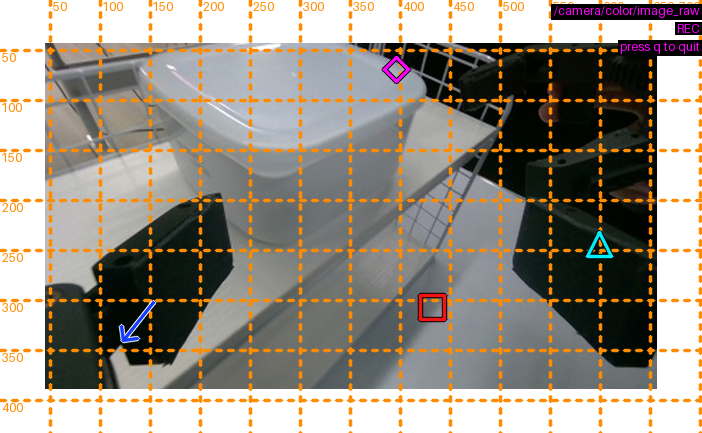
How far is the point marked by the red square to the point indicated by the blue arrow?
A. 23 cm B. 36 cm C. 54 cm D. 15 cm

B

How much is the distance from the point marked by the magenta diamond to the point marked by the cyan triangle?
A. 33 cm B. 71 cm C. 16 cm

C

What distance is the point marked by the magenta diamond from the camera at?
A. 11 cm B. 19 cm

B

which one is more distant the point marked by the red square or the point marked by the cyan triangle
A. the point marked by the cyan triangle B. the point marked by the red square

B

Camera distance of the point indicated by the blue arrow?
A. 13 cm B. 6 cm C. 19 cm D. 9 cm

B

